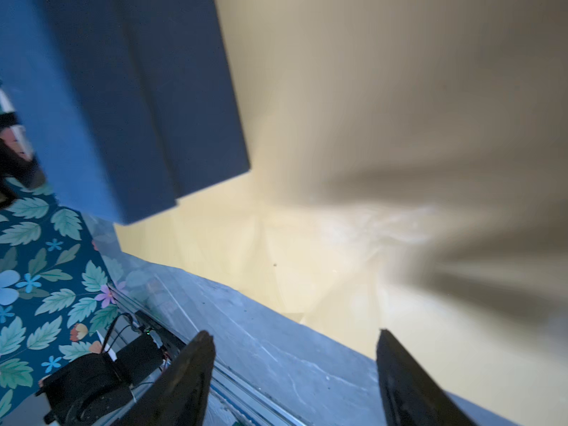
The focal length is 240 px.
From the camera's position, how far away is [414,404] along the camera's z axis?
6.7 centimetres

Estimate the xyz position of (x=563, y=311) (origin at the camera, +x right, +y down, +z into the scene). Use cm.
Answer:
(9.3, 3.0, 7.9)

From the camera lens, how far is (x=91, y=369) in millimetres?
370

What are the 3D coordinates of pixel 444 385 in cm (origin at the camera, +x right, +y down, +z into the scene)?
(7.8, 7.9, 11.8)

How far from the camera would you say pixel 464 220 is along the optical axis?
0.285 ft

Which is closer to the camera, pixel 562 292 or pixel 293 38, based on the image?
pixel 562 292

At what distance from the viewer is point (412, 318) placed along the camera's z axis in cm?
11.5

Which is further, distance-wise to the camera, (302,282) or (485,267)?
(302,282)

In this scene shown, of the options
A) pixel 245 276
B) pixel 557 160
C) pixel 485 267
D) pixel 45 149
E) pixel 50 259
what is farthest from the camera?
pixel 50 259

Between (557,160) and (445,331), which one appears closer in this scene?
(557,160)

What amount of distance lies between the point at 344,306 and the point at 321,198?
0.062m

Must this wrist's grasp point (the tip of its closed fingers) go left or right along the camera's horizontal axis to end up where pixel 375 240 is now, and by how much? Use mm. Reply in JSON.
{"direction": "right", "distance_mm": 42}

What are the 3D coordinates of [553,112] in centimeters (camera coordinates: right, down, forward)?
(7.4, -2.6, 6.4)

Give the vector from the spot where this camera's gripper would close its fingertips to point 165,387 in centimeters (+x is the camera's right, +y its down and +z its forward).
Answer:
(-3.8, 0.2, -2.1)

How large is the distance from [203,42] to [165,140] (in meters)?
0.048

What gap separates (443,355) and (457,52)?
0.118 m

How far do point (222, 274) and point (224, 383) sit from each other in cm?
18.2

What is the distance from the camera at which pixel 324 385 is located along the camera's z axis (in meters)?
0.181

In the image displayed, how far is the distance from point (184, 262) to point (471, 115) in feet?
0.884

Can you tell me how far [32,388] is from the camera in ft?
1.833

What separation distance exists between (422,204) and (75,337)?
83.4 cm

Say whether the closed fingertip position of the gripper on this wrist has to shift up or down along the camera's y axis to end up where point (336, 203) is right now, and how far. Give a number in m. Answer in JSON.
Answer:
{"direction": "up", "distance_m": 0.053}

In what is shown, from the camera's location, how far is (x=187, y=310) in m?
0.321

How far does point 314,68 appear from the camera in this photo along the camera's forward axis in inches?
3.90

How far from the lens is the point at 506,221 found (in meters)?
0.080

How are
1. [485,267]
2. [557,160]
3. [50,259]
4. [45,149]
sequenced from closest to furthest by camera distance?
[557,160] → [485,267] → [45,149] → [50,259]

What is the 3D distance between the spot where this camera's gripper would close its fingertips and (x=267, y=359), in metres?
0.152
